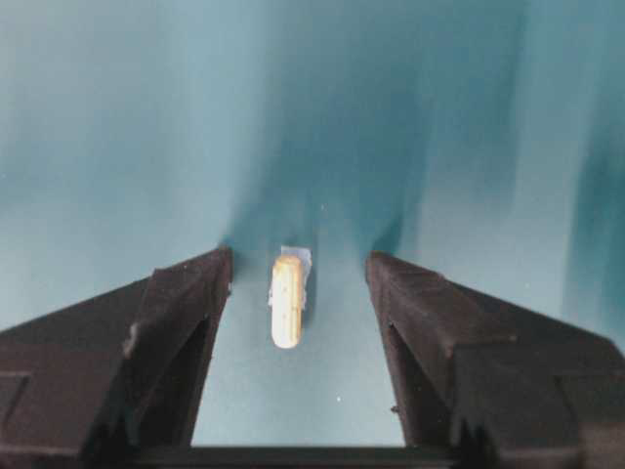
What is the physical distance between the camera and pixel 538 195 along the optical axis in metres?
0.172

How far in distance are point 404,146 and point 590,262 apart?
0.205 feet

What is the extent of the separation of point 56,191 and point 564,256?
0.143m

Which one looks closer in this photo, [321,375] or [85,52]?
[85,52]

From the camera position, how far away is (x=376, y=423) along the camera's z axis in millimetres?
199

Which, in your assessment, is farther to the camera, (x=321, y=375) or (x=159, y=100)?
(x=321, y=375)

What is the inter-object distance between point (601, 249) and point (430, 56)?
0.072 metres

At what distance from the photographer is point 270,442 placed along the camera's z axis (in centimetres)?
20.3

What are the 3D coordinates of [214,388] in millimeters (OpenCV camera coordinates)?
(-29, 45, 197)

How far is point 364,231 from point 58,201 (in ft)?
0.283

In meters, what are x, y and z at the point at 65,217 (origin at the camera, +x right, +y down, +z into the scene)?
(-0.069, -0.007, 0.180)

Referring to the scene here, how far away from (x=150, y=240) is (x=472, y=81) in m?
0.098

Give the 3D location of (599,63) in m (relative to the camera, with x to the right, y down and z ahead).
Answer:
(0.073, -0.045, 0.159)

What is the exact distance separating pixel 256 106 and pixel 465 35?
0.056 m

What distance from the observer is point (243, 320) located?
0.620 ft

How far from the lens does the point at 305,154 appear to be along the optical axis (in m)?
0.171

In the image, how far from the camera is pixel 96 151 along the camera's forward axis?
173 millimetres

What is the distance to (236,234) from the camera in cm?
18.0

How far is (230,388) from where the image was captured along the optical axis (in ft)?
0.646

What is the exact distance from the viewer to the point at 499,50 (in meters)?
0.159
